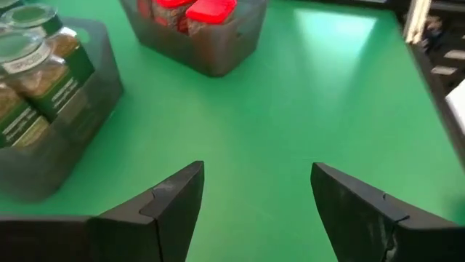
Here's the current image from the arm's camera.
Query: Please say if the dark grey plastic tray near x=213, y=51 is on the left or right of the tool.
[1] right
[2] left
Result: [2] left
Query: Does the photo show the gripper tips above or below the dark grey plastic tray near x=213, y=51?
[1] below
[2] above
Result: [1] below
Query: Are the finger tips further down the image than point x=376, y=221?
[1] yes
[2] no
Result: [2] no
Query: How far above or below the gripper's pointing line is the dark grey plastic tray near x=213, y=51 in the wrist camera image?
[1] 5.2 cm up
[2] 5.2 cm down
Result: [1] 5.2 cm up
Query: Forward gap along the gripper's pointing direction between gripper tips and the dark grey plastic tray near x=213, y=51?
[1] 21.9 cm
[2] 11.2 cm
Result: [1] 21.9 cm
